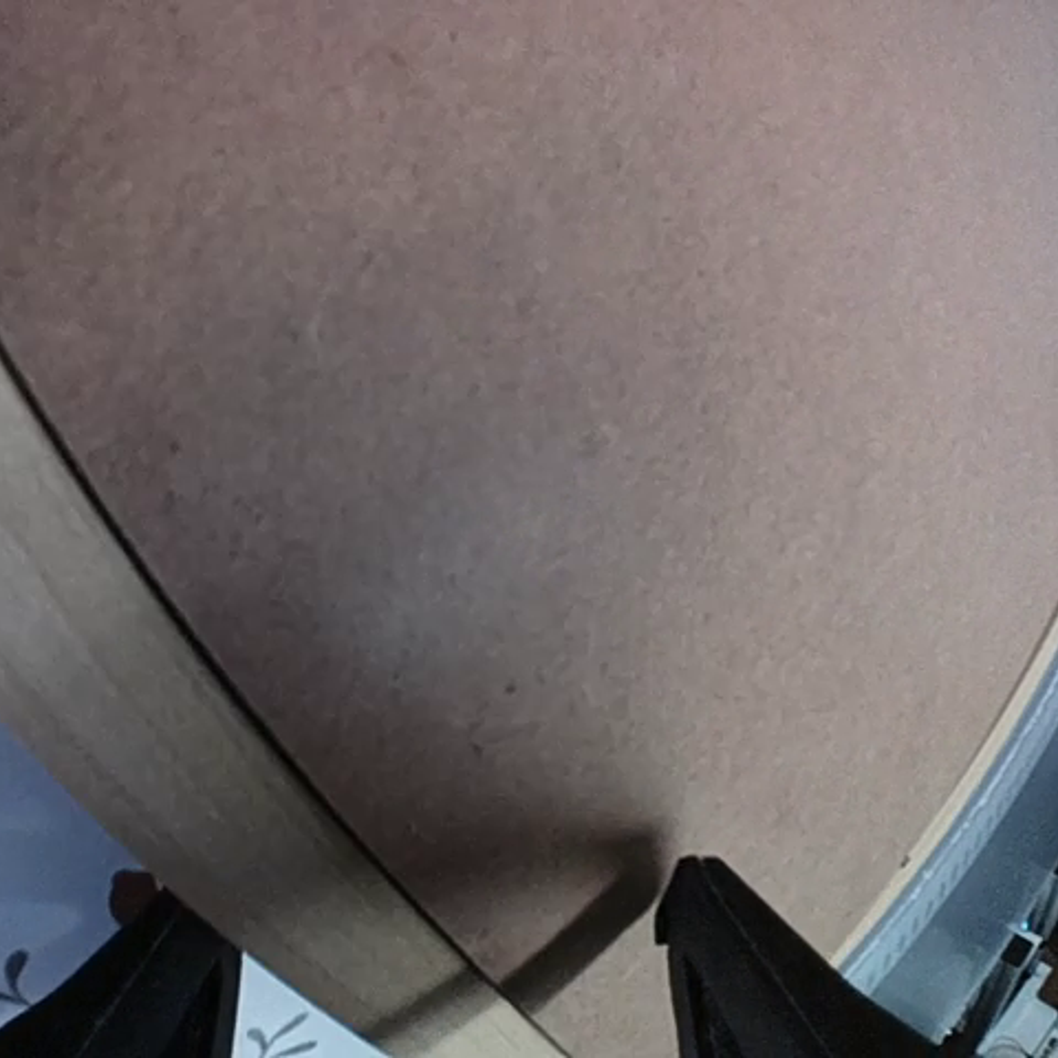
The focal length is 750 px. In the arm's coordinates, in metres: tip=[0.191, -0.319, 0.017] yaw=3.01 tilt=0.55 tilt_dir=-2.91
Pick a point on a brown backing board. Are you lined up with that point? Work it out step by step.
Brown backing board: at (602, 402)
Where the gripper would land: (454, 899)
Offset right in the image ≈ 0.023 m
Offset up in the image ≈ 0.065 m
Image right, in the arm's axes = (cos(yaw), sin(yaw)) = (cos(3.01), sin(3.01)) = (-0.991, 0.131)
Image up, in the arm's axes = (-sin(yaw), cos(yaw)) = (-0.131, -0.991)
Move = offset right × image right + offset up × image up = 0.023 × (-0.991, 0.131) + 0.065 × (-0.131, -0.991) = (-0.031, -0.061) m
Target = tip + move = (0.191, -0.319) + (-0.031, -0.061) = (0.160, -0.380) m
Length of the move = √((-0.031)² + (-0.061)²) = 0.068 m
Lined up (within 0.02 m)? 0.068 ≥ 0.02, so no
